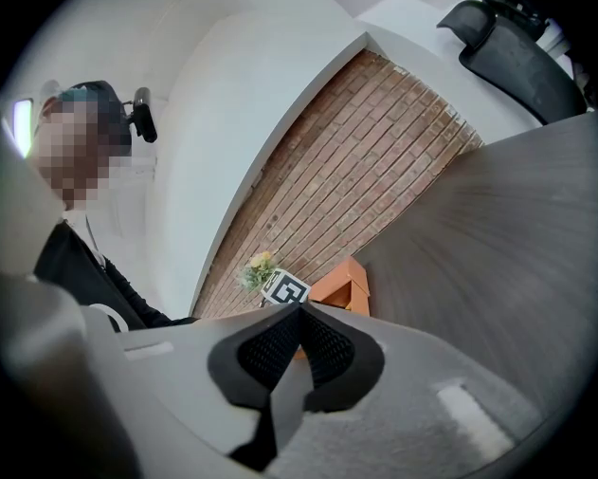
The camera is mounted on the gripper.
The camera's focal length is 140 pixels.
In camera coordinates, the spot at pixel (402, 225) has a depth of 47.0 cm.
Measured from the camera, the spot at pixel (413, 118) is 40.1 cm away.
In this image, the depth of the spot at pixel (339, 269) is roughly 43.6 cm.
